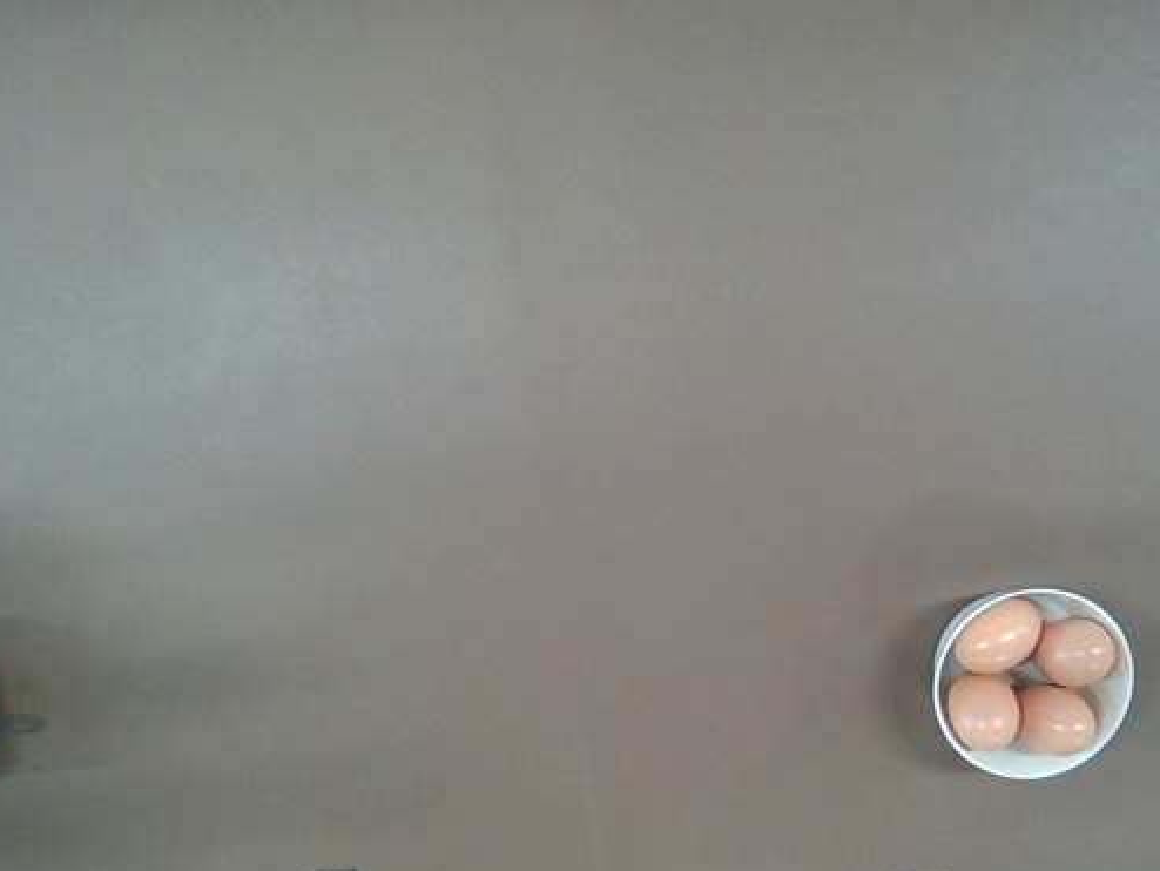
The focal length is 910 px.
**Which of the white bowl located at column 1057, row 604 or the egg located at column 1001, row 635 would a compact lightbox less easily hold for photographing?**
The white bowl

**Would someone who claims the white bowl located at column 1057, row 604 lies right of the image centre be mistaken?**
No

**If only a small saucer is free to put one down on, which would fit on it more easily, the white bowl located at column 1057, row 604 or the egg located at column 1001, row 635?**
The egg

